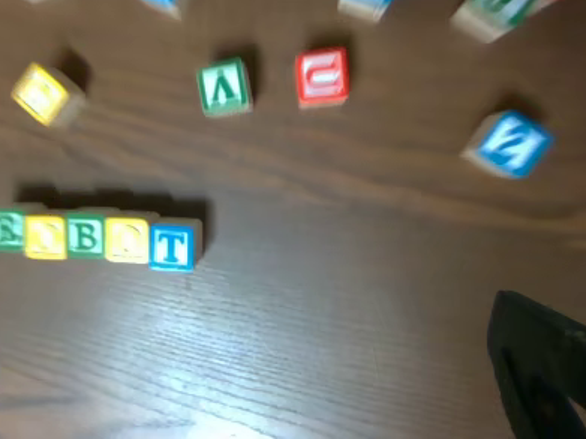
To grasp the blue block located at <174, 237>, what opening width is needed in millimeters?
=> 33 millimetres
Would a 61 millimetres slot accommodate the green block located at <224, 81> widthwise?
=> yes
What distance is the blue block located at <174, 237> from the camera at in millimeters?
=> 323 millimetres
